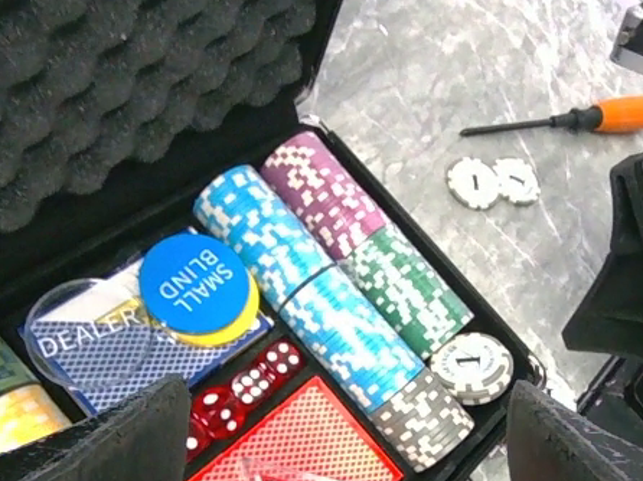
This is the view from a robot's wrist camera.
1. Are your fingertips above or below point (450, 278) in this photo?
below
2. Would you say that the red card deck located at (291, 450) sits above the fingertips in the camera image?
no
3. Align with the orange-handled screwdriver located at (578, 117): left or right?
right
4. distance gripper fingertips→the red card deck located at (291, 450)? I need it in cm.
around 14.8cm
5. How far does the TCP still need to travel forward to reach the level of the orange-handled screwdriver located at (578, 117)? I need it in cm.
around 34.0cm
